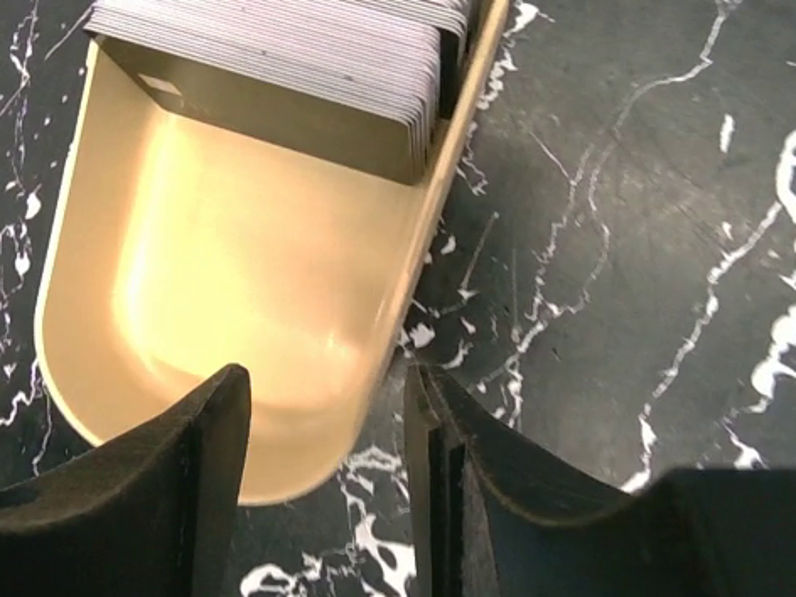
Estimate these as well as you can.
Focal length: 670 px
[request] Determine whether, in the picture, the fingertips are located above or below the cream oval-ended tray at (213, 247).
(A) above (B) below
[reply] (B)
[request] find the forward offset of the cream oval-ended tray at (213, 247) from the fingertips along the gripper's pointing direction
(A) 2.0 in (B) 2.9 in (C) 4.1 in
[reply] (B)
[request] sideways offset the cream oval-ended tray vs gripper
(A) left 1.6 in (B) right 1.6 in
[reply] (A)
